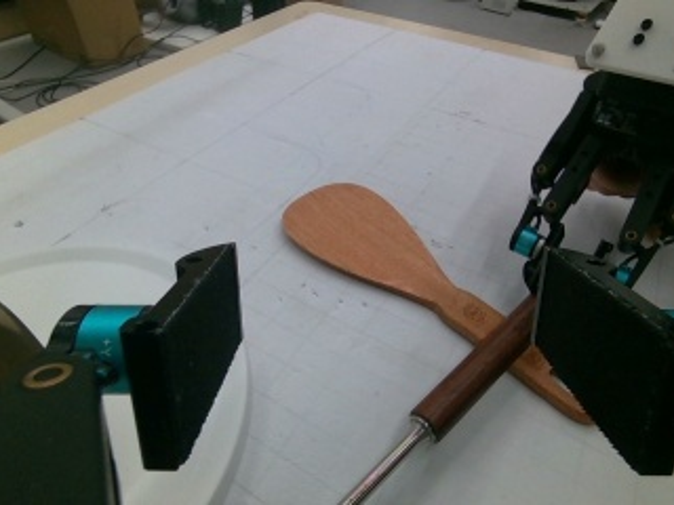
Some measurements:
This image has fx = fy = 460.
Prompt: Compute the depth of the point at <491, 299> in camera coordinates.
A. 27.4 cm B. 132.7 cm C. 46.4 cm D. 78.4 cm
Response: A. 27.4 cm

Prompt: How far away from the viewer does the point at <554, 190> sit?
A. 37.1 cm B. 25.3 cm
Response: B. 25.3 cm

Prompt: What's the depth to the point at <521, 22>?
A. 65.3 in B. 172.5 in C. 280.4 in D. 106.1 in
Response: D. 106.1 in

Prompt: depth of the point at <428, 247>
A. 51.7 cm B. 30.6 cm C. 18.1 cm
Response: B. 30.6 cm

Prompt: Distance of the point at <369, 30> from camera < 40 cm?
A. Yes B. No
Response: B. No

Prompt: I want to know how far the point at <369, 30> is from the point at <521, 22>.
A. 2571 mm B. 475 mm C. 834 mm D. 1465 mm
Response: A. 2571 mm

